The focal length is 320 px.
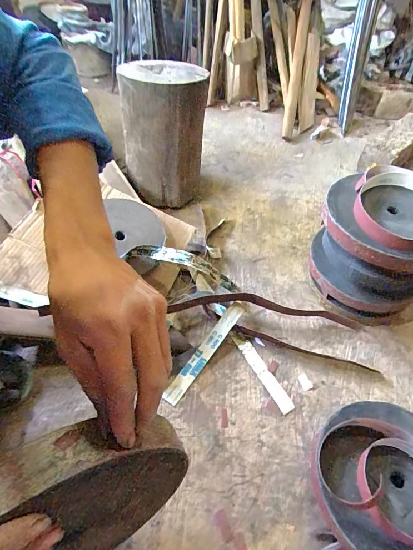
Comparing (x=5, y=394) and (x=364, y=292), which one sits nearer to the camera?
(x=5, y=394)

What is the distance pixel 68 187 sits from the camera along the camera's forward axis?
0.858ft

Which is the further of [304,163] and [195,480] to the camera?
[304,163]

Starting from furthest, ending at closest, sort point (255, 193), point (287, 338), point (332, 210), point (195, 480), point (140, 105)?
point (255, 193) > point (140, 105) > point (287, 338) > point (332, 210) > point (195, 480)

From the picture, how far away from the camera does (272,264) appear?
0.790 meters

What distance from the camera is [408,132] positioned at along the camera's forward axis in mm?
1019

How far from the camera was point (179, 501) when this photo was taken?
0.479 meters

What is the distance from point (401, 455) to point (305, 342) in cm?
23.4

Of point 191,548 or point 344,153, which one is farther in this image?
point 344,153

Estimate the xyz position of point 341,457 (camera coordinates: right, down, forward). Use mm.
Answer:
(205, 279, 490)

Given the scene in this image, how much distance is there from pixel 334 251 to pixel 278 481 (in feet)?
1.314

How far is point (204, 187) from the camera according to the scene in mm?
987

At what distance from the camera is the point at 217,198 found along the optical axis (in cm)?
94.2

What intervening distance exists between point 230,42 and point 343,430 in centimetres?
124.3

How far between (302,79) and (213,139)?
43.6cm

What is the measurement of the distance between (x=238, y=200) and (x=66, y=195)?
716 mm

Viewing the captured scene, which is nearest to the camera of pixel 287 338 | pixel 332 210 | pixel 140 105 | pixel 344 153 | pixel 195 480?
pixel 195 480

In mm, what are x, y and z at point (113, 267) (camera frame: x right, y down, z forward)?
(-65, -5, 226)

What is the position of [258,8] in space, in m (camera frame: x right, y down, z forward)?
(0.167, -0.862, 1.034)

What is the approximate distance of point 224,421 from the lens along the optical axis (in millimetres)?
552

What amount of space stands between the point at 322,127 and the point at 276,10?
1.398 feet

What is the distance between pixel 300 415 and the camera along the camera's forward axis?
566mm

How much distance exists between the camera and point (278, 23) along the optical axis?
1104 millimetres
